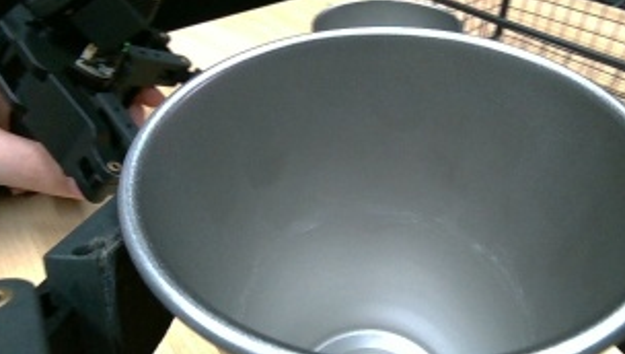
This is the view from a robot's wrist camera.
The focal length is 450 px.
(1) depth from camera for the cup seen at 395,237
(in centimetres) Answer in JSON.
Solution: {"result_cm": 12.8}
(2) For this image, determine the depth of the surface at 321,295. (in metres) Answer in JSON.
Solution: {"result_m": 0.133}
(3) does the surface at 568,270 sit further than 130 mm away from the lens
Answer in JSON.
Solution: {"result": false}
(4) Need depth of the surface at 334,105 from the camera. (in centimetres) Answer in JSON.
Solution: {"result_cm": 10.5}
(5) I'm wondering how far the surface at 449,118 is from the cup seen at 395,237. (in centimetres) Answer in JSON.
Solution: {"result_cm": 4.1}
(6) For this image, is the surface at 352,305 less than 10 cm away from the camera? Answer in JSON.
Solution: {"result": false}
